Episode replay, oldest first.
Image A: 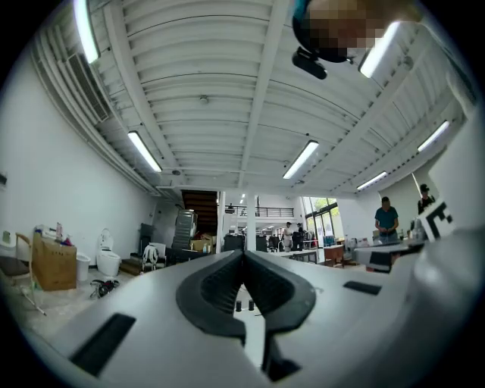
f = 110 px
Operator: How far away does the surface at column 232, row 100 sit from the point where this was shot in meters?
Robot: 1.41
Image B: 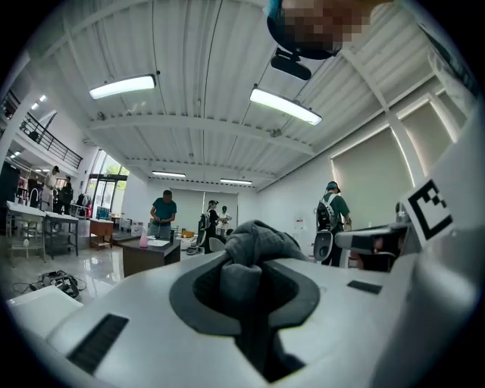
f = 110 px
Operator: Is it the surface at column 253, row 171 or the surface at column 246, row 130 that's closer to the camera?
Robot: surface at column 246, row 130
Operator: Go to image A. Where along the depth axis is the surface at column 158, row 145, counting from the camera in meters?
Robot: 1.97
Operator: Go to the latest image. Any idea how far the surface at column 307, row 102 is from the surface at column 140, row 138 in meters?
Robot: 3.83
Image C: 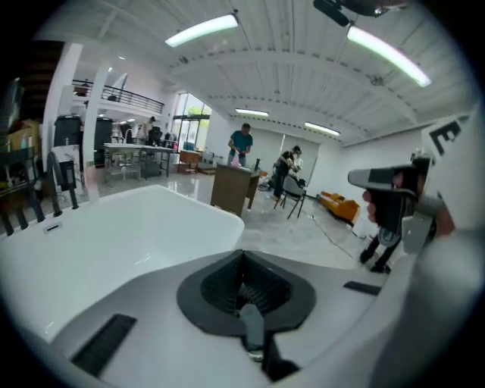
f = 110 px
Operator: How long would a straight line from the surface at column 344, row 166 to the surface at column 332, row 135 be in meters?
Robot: 1.48
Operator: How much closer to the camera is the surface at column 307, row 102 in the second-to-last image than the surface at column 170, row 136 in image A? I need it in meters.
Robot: 0.44
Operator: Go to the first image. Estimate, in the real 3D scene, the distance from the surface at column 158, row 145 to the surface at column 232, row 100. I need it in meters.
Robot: 1.71
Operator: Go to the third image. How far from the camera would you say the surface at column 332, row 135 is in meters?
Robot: 3.94
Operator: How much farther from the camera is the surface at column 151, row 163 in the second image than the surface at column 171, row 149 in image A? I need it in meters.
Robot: 1.09
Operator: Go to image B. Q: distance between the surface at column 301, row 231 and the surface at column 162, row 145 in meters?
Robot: 4.65
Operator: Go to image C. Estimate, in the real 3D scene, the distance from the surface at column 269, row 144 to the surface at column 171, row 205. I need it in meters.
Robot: 5.84
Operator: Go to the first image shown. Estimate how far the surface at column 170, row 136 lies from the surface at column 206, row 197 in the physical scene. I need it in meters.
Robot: 2.61
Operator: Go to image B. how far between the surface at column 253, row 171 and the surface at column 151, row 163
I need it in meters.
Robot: 3.82
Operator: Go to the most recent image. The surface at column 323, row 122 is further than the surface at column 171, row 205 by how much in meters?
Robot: 2.57
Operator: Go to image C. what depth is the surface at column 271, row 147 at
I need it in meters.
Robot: 5.57
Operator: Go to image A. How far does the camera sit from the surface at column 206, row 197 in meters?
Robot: 4.18
